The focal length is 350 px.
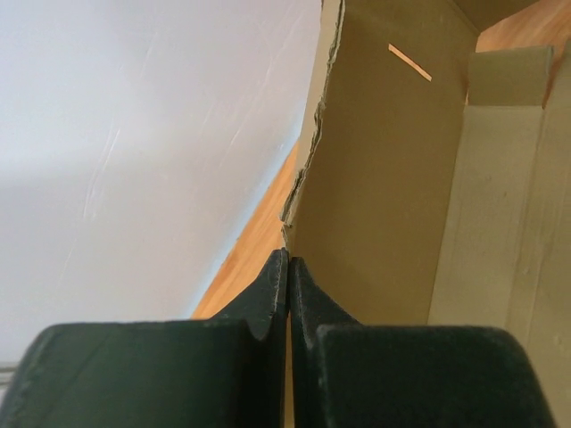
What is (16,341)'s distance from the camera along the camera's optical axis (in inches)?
22.04

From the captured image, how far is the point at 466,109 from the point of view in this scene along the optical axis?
0.975ft

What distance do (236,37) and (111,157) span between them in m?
0.23

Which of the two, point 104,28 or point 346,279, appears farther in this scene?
point 104,28

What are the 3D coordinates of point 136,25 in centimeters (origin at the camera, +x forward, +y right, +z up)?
(38.7, -17.4, 21.6)

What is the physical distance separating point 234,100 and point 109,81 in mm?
156

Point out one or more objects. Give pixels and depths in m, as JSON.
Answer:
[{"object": "upright panel", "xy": [384, 178], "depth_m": 0.254}]

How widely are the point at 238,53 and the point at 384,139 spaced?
0.953ft

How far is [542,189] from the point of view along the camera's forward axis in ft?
0.86

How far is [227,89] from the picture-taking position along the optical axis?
1.549 ft

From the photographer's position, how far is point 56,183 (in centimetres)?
44.7

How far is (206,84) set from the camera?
457 mm

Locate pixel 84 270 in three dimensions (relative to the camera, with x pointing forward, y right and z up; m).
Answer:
(0.538, -0.322, -0.083)

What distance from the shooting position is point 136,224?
0.53 meters

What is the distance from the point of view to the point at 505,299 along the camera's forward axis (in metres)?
0.27

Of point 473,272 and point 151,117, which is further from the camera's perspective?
point 151,117

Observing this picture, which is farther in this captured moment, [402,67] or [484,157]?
[484,157]

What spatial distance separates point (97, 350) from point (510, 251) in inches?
12.04
